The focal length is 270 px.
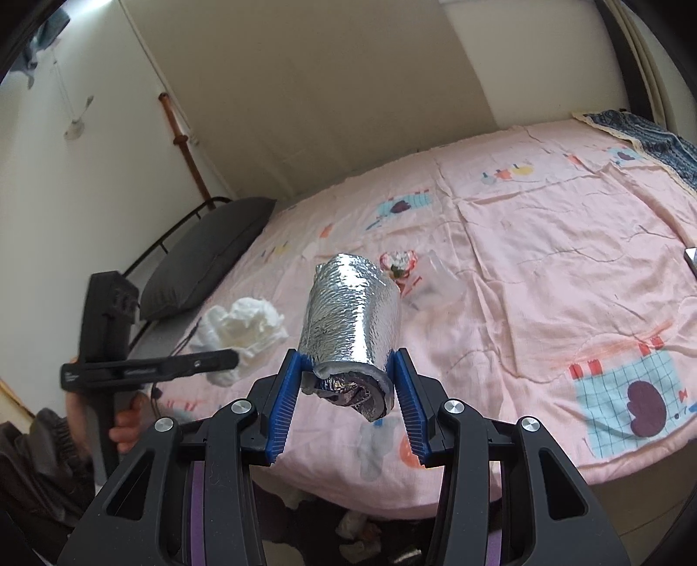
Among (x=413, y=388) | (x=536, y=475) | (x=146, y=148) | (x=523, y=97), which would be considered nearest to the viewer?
(x=536, y=475)

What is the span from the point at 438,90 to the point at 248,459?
100.5 cm

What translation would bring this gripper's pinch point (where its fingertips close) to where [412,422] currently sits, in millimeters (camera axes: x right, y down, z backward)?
(21, 6, 52)

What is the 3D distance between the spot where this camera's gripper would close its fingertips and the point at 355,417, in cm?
12.4

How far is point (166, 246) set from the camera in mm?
915

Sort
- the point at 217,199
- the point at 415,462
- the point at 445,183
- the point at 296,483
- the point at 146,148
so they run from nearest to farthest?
the point at 415,462, the point at 296,483, the point at 445,183, the point at 146,148, the point at 217,199

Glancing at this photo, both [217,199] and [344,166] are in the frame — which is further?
[217,199]

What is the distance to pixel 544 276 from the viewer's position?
22.8 centimetres

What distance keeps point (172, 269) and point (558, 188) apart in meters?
0.904

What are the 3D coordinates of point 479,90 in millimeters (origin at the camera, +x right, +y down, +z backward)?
(456, -674, -623)

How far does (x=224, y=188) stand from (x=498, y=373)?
1.389 meters

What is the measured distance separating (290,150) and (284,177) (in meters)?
0.134

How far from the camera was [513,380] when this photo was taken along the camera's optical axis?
6.58 inches

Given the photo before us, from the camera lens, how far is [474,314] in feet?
0.795

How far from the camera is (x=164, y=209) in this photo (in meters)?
0.930

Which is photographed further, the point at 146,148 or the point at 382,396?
the point at 146,148

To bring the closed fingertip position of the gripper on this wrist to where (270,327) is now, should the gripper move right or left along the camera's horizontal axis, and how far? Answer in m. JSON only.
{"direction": "left", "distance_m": 0.069}

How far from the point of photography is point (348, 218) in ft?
2.007

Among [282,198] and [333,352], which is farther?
[282,198]

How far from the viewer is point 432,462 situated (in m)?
0.062

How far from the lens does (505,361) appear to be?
0.184 meters

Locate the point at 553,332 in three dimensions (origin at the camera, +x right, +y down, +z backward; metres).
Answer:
(0.184, 0.036, -0.180)

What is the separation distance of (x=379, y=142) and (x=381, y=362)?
0.967 metres

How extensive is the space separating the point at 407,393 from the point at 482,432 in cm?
3.2

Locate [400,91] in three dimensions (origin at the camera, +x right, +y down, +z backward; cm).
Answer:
(19.6, -68.1, -71.1)

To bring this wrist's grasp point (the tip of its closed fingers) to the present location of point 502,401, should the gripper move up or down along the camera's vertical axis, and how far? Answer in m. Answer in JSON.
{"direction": "down", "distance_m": 0.042}

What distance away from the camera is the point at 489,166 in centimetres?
49.1
